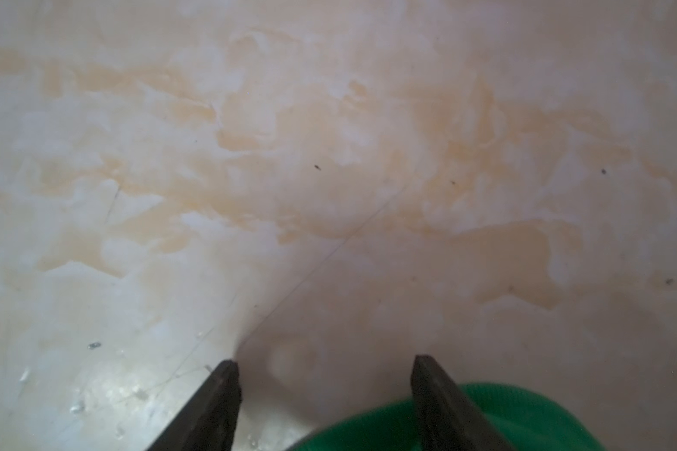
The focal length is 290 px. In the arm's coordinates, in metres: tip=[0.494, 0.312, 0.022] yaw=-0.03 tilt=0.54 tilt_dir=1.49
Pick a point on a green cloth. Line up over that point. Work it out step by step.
Green cloth: at (365, 449)
Where the gripper would land: (322, 376)
Offset right in the picture ≈ 0.014 m
Offset up in the picture ≈ -0.020 m
Picture right, in the arm's axes = (cos(yaw), sin(yaw)) = (cos(-0.03), sin(-0.03)) = (1.000, -0.030)
Picture up, in the arm's axes = (-sin(yaw), cos(yaw)) = (0.030, 1.000)
Move = offset right * picture right + offset up * picture up = 0.014 * (1.000, -0.030) + (-0.020) * (0.030, 1.000) = (0.013, -0.020) m
Goal = tip + move = (0.494, 0.312) + (0.013, -0.020) = (0.507, 0.292) m
Distance to move = sqrt(0.013^2 + (-0.020)^2) = 0.024 m
Lined up before moving (within 0.02 m)? 0.024 >= 0.02, so no
